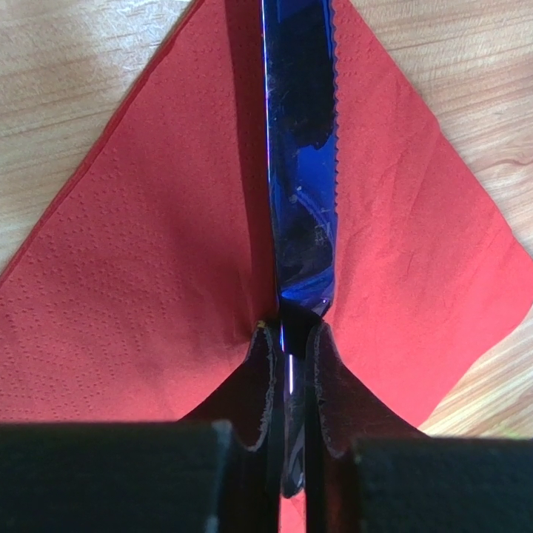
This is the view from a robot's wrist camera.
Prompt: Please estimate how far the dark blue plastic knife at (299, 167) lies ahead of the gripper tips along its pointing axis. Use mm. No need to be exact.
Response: 11 mm

